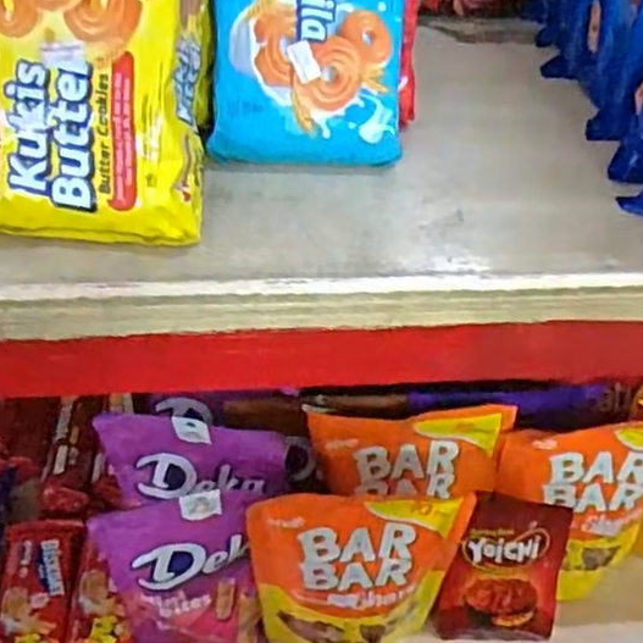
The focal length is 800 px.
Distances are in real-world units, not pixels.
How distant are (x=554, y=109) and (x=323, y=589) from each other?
14.64 inches

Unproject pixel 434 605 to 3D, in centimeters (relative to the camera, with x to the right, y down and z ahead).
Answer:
(9.5, 23.9, 66.6)

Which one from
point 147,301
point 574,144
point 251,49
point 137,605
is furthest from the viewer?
point 137,605

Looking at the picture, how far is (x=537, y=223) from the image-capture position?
435mm

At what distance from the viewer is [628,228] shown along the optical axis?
0.430 metres

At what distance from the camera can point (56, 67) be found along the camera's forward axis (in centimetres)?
38.5

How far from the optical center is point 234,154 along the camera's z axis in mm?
446

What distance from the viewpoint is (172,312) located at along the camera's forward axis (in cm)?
38.3

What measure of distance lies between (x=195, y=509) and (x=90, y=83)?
0.293m

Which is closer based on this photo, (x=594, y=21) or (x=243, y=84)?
(x=243, y=84)

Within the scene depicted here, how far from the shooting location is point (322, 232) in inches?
16.53

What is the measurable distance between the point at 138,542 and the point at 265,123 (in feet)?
0.984

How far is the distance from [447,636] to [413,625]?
3.3cm

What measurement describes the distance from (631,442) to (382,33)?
1.164 feet

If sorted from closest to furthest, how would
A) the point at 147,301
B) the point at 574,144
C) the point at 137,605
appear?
1. the point at 147,301
2. the point at 574,144
3. the point at 137,605

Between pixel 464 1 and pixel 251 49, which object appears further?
pixel 464 1

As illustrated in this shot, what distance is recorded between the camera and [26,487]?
76.2 cm

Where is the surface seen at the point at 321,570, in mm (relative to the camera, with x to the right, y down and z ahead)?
(0, 178, 566)

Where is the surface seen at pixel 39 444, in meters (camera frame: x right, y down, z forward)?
(-0.274, 0.120, 0.774)

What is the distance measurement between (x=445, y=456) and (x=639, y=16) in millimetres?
332

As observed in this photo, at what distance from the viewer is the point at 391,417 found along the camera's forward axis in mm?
631

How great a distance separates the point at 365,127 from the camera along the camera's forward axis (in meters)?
0.444

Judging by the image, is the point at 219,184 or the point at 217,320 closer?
the point at 217,320
